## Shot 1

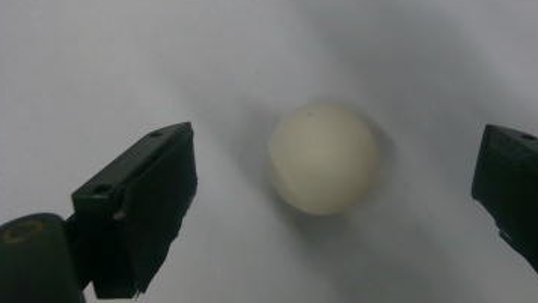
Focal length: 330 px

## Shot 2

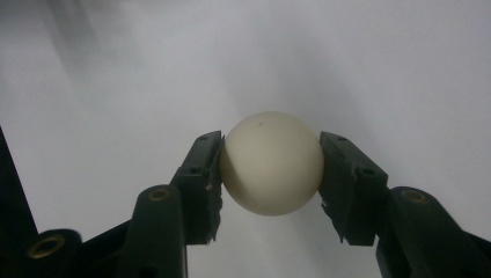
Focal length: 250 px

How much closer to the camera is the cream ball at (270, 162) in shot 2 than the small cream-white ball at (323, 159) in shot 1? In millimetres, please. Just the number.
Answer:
32
